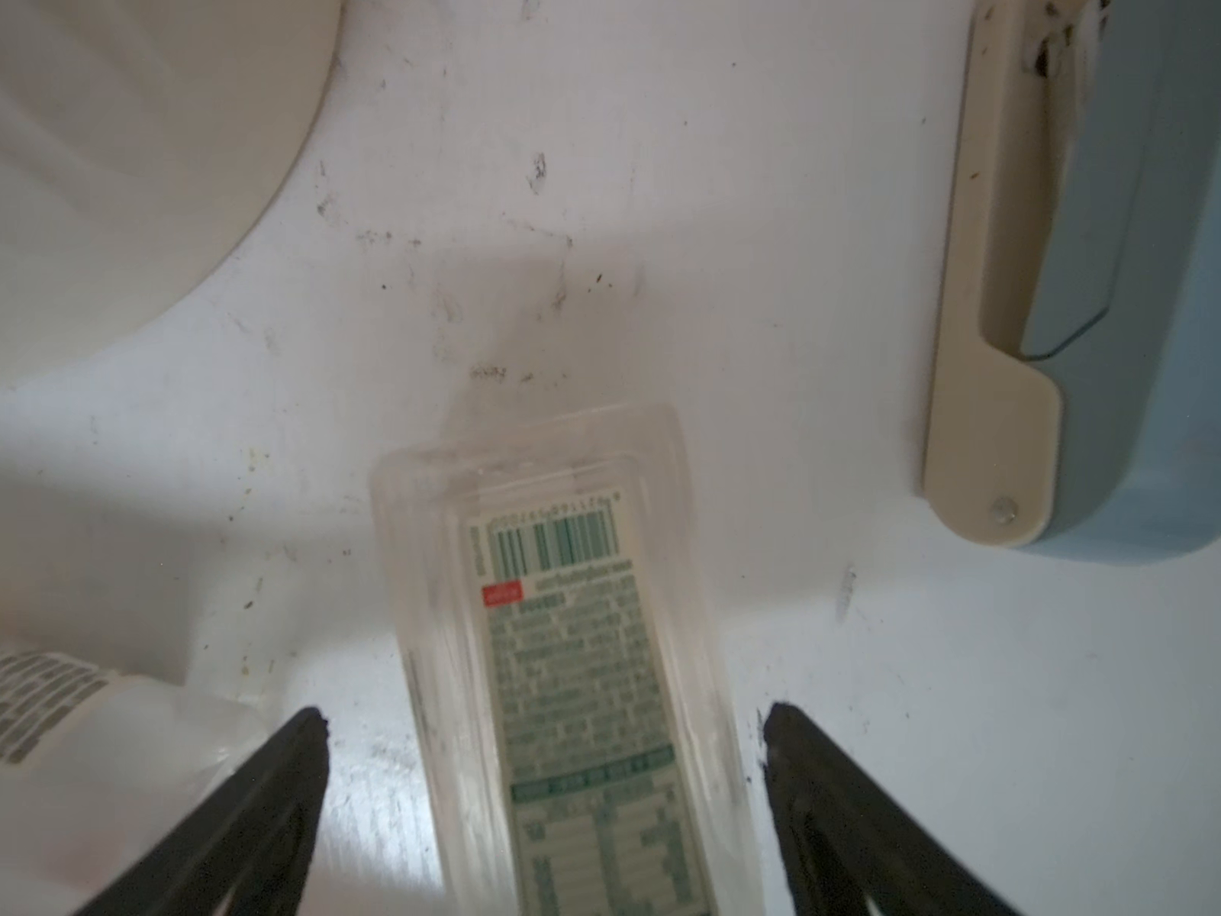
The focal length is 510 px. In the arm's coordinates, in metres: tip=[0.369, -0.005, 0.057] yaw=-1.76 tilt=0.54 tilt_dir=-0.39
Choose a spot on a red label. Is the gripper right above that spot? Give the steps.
Red label: pixel (507, 593)
Where the gripper would land: (542, 737)
Offset right in the image ≈ -0.006 m
Offset up in the image ≈ 0.028 m
Image right, in the arm's axes = (cos(yaw), sin(yaw)) = (cos(-1.76), sin(-1.76)) = (-0.188, -0.982)
Image up, in the arm's axes = (-sin(yaw), cos(yaw)) = (0.982, -0.188)
Move = offset right * image right + offset up * image up = -0.006 * (-0.188, -0.982) + 0.028 * (0.982, -0.188) = (0.029, 0.001) m
Target = tip + move = (0.369, -0.005) + (0.029, 0.001) = (0.398, -0.004) m
Distance to move = sqrt(0.029^2 + 0.001^2) = 0.029 m
Lined up (within 0.02 m)? 0.029 >= 0.02, so no
